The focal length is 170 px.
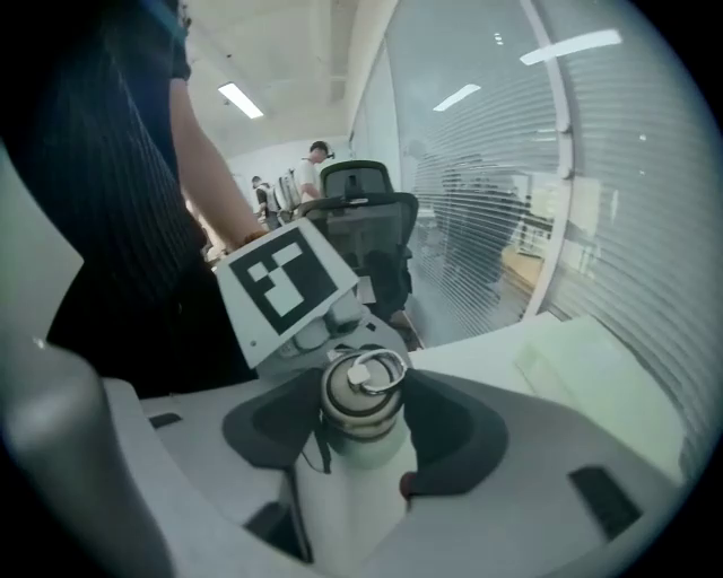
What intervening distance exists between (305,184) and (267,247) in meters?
1.726

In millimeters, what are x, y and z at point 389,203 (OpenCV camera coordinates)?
(112, -327, 631)

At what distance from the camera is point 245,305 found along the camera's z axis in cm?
8.5

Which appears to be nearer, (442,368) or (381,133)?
(442,368)

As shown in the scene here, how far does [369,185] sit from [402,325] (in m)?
1.032

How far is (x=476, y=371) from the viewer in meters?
0.218

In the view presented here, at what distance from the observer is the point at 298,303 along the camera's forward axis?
10.1 centimetres

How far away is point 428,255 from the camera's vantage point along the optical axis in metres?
0.969

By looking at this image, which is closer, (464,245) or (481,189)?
(481,189)

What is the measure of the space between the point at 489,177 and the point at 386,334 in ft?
2.098

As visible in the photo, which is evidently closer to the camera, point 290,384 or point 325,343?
point 290,384

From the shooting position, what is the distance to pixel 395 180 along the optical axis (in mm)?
1204

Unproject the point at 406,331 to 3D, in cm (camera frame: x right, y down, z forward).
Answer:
(34.6, 34.7, 125.8)

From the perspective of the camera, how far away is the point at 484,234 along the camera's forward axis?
1.740ft

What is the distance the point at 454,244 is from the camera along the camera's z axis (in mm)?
719

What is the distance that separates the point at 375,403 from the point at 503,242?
2.036 ft

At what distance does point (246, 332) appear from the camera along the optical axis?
0.275 feet

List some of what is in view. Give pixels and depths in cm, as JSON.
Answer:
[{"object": "lid", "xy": [362, 397], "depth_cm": 8.6}]
